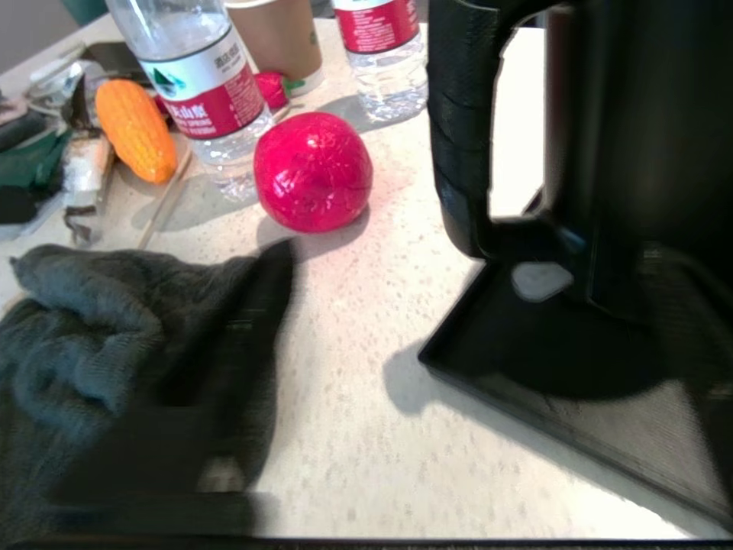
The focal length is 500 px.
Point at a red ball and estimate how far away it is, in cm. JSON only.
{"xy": [312, 169], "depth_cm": 31.7}
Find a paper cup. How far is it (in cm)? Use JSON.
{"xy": [277, 39], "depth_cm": 46.9}
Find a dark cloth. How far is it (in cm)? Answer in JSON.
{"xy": [95, 344], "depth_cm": 29.6}
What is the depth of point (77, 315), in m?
0.310
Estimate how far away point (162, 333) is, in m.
0.310
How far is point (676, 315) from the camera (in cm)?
10.8
